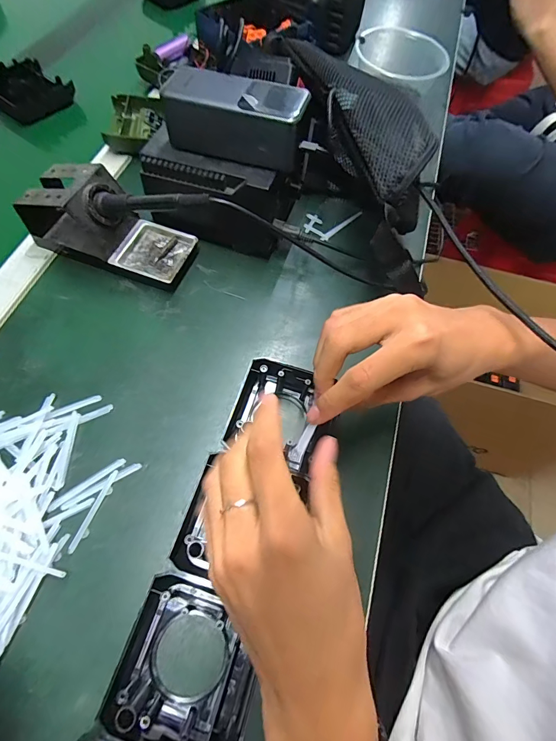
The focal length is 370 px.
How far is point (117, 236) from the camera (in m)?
0.348
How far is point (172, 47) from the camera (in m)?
0.526
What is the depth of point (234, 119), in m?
0.319
